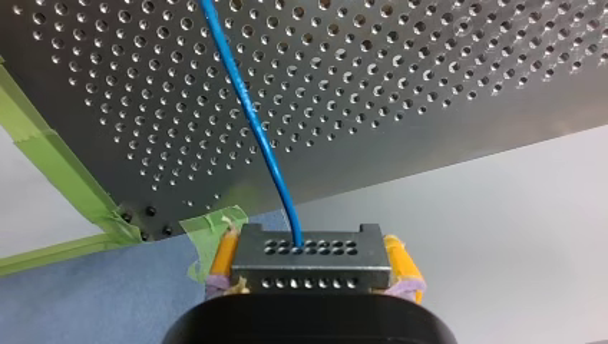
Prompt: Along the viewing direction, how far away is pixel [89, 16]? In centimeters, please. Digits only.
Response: 31.3

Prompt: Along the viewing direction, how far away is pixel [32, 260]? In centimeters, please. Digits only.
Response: 50.1

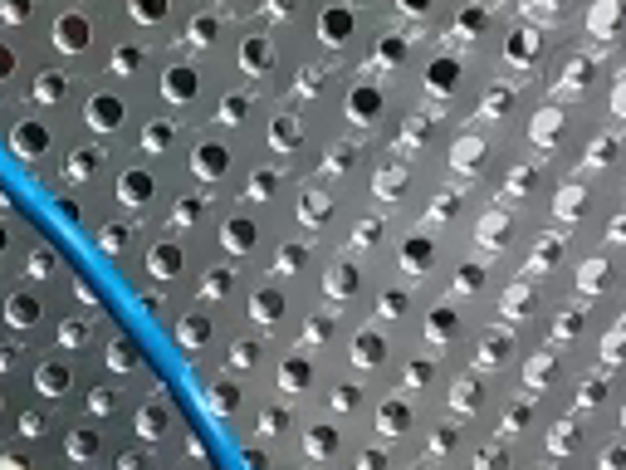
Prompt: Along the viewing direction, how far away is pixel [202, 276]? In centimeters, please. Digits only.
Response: 36.2

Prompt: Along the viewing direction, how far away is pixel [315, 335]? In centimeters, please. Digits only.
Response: 36.8

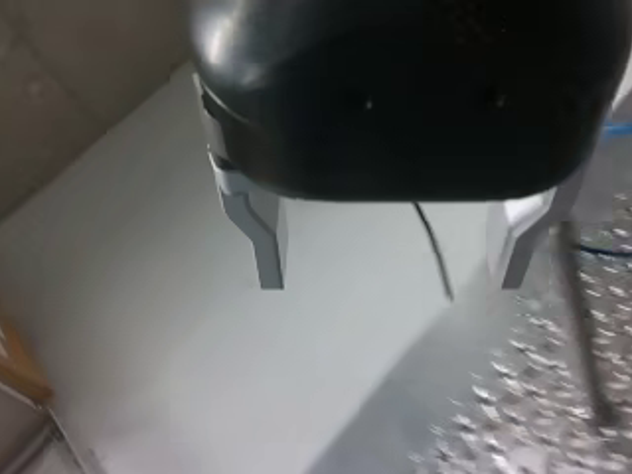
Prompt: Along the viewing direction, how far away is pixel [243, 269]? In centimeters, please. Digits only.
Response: 149.9

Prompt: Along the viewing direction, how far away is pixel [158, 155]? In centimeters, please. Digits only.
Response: 203.9

